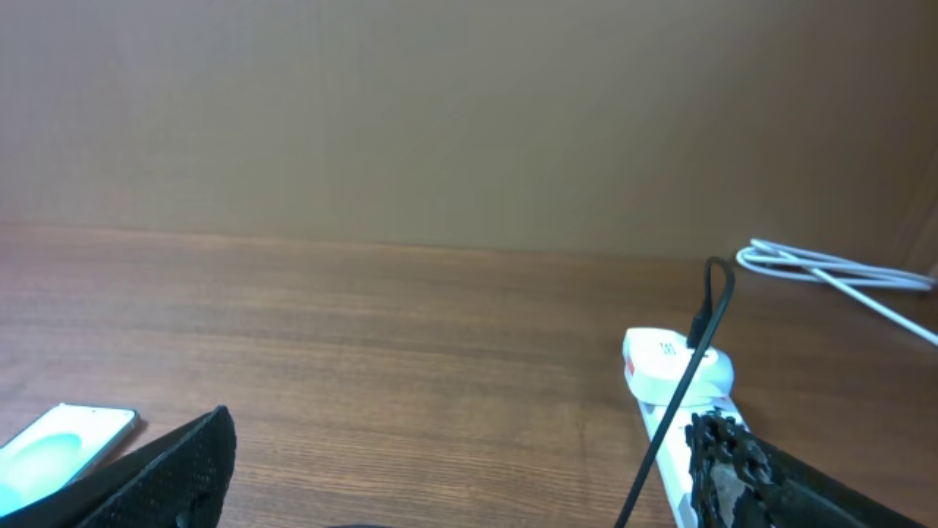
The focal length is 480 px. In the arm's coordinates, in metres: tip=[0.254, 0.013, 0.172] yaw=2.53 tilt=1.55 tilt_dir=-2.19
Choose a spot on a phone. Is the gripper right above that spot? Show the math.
Phone: at (76, 433)
Spot straight below the gripper: below the image
Error right in the image ≈ -0.261 m
Error up in the image ≈ 0.170 m
Image right, in the arm's axes = (cos(yaw), sin(yaw)) = (cos(2.53), sin(2.53)) = (-0.819, 0.574)
Image up, in the arm's axes = (-sin(yaw), cos(yaw)) = (-0.574, -0.819)
Move = error right * image right + error up * image up = -0.261 * (-0.819, 0.574) + 0.170 * (-0.574, -0.819) = (0.116, -0.289) m
Goal = tip + move = (0.254, 0.013) + (0.116, -0.289) = (0.370, -0.276) m
Distance to move = sqrt(0.116^2 + (-0.289)^2) = 0.311 m
Lined up (within 0.02 m)? 0.311 >= 0.02, so no
